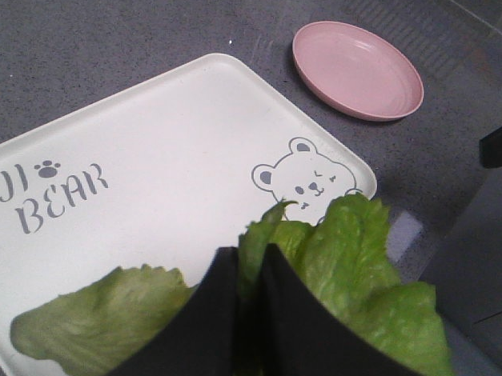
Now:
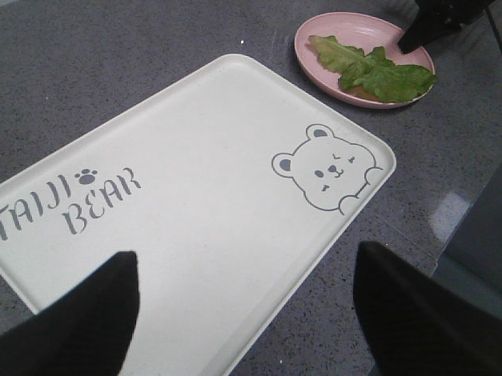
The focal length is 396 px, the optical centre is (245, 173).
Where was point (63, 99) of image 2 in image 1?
[29, 79]
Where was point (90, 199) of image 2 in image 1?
[49, 195]
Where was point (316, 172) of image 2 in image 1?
[297, 188]
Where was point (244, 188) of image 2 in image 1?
[221, 198]
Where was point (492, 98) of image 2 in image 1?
[470, 130]
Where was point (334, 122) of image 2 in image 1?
[318, 137]
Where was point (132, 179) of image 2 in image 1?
[99, 177]
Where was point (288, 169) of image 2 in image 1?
[268, 182]
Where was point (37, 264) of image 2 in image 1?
out of view
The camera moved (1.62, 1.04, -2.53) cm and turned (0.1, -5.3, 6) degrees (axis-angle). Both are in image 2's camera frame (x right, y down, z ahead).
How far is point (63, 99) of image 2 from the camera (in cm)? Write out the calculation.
Match in image 1: (29, 79)
Lens distortion: small
Without the rotation = (29, 79) rotated by (-0.1, 5.3, -6) degrees = (66, 104)
Shift in y = 104 - 99 = 5 px, too small to triangulate
Depth ≈ 47.0 cm
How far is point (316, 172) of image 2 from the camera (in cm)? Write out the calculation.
Match in image 1: (297, 188)
Lens distortion: small
Without the rotation = (297, 188) rotated by (-0.1, 5.3, -6) degrees = (336, 181)
Shift in x = 336 - 316 = 20 px
Pixels from centre = 336 - 245 = 91 px
Depth = (focal length · move right - pixels from centre · move ahead) / shift = (396 · 1.62 - 91 · (-2.53)) / 20 = (641.52 - (-230.23)) / 20 = 871.75 / 20 = 43.6 cm
